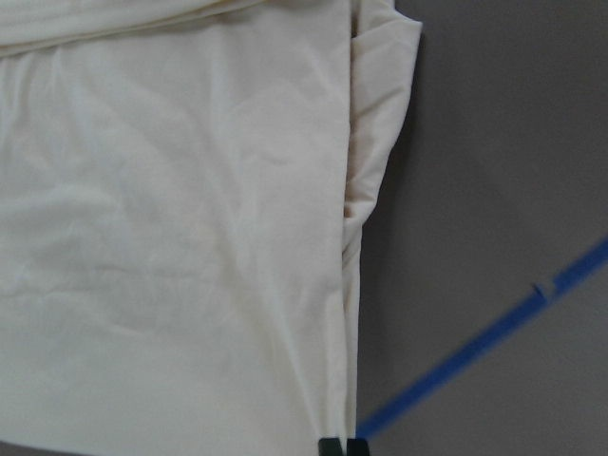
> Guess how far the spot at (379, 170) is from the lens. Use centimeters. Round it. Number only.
23
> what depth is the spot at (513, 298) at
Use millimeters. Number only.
232
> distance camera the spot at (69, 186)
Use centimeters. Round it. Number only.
27
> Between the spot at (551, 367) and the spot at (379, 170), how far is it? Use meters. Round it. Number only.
0.14
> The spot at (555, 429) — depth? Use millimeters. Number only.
234
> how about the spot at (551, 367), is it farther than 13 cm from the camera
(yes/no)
Yes.
